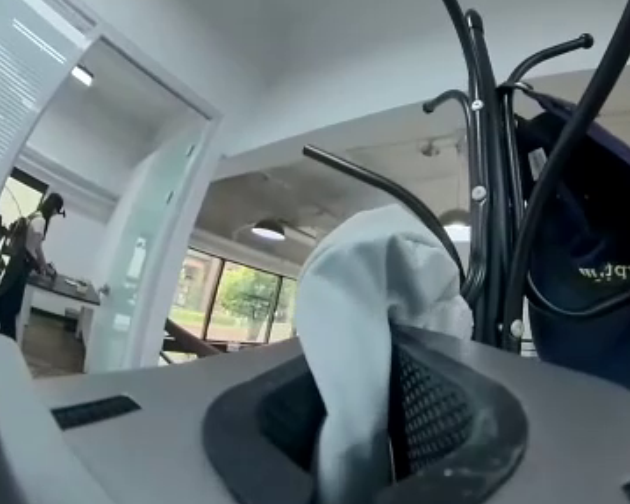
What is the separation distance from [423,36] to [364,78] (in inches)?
15.49

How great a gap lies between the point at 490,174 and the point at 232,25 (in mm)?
2398

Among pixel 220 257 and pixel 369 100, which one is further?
pixel 220 257

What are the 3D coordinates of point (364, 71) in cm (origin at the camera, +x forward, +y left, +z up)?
(117.0, -22.7, 94.5)

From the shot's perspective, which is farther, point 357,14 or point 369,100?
point 357,14

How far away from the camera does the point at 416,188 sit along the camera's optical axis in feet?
14.095

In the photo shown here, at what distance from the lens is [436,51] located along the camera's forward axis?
0.896 metres

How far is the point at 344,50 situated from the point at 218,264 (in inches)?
194.65

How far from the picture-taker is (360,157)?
3.807 m

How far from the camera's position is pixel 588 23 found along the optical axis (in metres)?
0.429

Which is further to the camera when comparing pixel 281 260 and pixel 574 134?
pixel 281 260

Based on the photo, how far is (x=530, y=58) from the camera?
186 mm

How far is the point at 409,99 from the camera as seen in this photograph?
911 millimetres

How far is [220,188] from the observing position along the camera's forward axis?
4476 mm

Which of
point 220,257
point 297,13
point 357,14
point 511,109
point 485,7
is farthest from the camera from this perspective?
point 220,257

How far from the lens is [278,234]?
12.944ft

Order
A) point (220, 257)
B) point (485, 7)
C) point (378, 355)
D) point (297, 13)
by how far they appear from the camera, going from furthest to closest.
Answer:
point (220, 257), point (297, 13), point (485, 7), point (378, 355)

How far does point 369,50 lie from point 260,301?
18.825 feet

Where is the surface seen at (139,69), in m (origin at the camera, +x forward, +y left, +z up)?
(1.290, 1.133, 1.018)

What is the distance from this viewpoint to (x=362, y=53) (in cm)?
123.7

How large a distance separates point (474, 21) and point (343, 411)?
410 mm

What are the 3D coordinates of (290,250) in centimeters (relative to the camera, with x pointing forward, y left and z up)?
(550.1, 49.7, 3.0)

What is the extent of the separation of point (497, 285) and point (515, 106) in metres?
0.181
